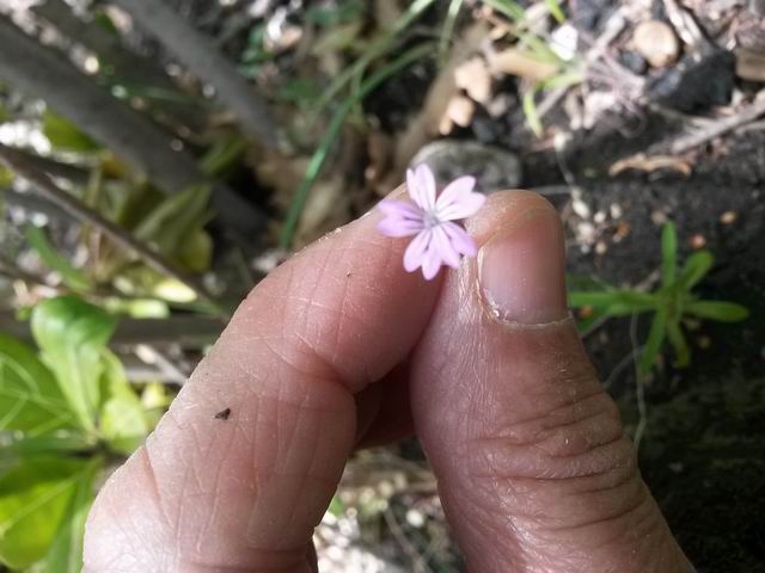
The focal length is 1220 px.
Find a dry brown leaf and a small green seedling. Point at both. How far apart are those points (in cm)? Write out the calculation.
Dry brown leaf: at (435, 102), depth ≈ 54.2 cm
Small green seedling: at (662, 303), depth ≈ 43.8 cm
Offset in the image plane ≈ 11.7 cm
Depth offset = 54.2 - 43.8 = 10.4 cm
Distance = √(offset in the image plane² + depth offset²) = √(11.7² + 10.4²) = 15.7 cm
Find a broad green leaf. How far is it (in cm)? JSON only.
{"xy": [74, 350], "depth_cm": 47.0}
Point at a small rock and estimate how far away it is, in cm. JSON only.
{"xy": [471, 164], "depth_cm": 51.1}
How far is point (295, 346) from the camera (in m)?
0.36
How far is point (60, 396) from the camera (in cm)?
51.1
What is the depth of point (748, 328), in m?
0.44
